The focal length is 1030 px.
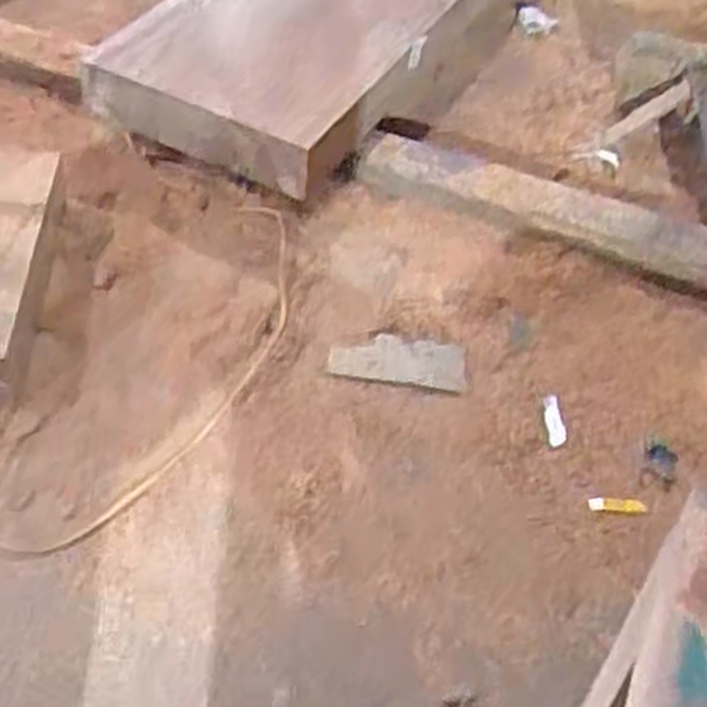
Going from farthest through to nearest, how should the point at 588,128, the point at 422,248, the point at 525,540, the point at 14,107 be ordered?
the point at 588,128, the point at 14,107, the point at 422,248, the point at 525,540

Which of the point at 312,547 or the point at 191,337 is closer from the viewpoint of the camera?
the point at 312,547

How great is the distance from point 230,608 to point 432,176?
3.496 ft

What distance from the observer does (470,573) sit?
5.244 ft

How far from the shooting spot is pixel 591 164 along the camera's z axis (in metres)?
2.54

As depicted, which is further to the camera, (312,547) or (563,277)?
(563,277)

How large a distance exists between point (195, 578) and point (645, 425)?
848 mm

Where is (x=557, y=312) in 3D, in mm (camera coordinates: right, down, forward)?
(410, -84, 2064)

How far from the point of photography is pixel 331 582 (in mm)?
1553

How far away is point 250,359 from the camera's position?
72.36 inches

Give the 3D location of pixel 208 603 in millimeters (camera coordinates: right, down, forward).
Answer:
(-208, 357, 1492)

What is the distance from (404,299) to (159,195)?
0.60 metres

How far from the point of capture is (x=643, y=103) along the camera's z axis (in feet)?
8.44

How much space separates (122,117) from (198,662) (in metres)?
1.27

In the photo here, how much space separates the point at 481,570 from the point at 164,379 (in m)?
0.61

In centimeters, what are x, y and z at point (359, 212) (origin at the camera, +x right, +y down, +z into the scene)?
(1.3, -29.5, 213.6)

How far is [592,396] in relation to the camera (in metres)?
1.90

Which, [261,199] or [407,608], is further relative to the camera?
[261,199]

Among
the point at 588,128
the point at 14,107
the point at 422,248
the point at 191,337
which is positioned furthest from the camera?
the point at 588,128

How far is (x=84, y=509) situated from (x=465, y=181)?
3.485 ft

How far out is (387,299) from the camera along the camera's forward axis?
2023 millimetres

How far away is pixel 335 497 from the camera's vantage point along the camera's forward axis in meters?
1.65

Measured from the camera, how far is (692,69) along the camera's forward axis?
8.538 feet
